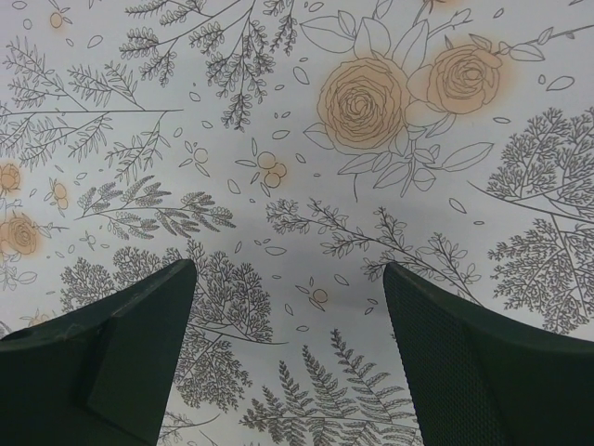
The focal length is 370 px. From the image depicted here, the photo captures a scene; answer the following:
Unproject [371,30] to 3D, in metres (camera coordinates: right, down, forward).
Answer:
(0.034, -0.082, 0.151)

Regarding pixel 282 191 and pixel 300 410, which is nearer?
pixel 282 191

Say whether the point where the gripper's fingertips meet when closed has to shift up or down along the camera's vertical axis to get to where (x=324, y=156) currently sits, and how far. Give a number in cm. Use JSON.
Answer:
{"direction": "up", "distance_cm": 5.0}

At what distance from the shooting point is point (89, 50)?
198mm

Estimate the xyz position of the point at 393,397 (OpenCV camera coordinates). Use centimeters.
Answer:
(5.2, 8.5, 18.1)

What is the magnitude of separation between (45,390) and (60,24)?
0.216 meters

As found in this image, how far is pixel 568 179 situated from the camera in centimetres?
13.9

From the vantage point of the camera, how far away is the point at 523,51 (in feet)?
0.444

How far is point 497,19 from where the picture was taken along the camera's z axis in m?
0.136

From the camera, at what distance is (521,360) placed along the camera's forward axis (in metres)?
0.060

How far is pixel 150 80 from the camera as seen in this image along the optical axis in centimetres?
18.9

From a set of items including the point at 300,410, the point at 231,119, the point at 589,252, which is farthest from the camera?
the point at 300,410

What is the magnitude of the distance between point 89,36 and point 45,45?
0.033m

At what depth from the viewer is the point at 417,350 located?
0.110m

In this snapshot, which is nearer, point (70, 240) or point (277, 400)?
point (277, 400)

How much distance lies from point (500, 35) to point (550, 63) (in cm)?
2.1

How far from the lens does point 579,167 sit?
13.7 cm

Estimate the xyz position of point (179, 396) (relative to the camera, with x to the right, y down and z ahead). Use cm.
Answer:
(-6.9, 10.7, 22.8)

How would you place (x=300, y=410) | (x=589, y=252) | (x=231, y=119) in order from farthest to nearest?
(x=300, y=410) → (x=231, y=119) → (x=589, y=252)

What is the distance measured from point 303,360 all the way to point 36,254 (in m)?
0.195

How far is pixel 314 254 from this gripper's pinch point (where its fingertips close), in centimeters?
3.3

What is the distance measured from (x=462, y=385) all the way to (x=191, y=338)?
0.552ft

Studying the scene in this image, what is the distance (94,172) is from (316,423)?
19.2 centimetres

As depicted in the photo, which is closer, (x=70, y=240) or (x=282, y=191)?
(x=282, y=191)

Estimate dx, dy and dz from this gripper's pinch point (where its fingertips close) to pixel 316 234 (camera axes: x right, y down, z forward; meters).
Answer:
(0.014, -0.014, 0.027)

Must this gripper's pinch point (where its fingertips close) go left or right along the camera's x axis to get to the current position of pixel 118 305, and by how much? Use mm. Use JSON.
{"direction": "left", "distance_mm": 44}

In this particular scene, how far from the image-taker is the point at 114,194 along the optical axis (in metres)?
0.213
